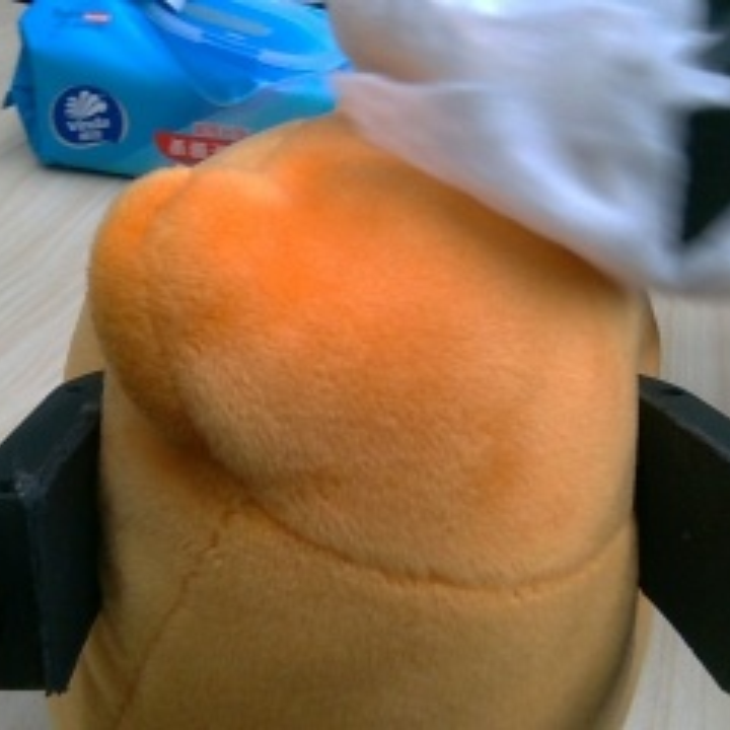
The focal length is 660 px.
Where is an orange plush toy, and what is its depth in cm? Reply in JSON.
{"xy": [360, 442], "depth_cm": 6.3}
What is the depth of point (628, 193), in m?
0.07
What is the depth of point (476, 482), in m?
0.07
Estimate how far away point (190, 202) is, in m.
0.07
